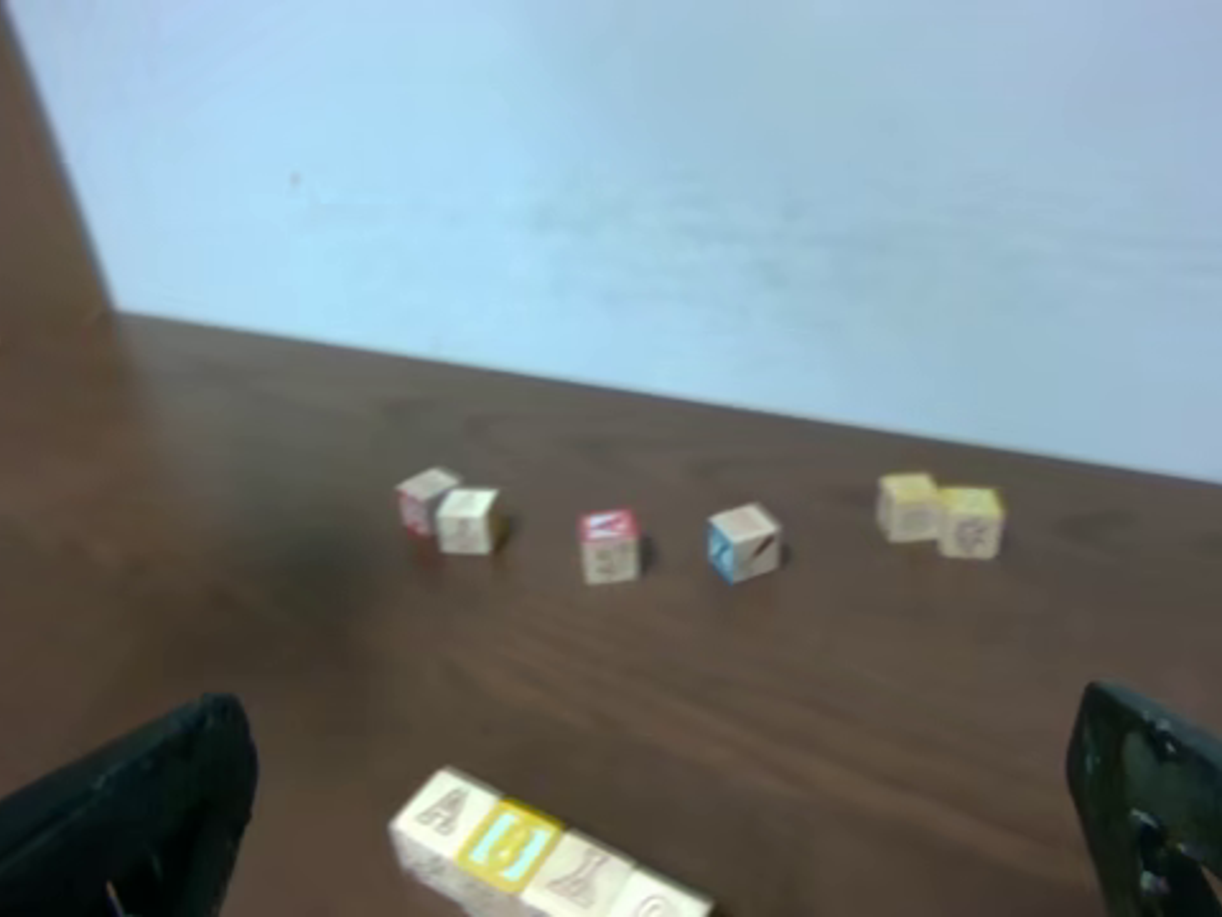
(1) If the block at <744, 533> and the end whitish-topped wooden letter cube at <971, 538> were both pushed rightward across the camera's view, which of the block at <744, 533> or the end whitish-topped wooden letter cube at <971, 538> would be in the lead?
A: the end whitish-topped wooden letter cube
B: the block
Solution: A
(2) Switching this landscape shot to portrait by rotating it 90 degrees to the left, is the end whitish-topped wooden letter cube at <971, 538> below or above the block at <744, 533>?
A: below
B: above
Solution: B
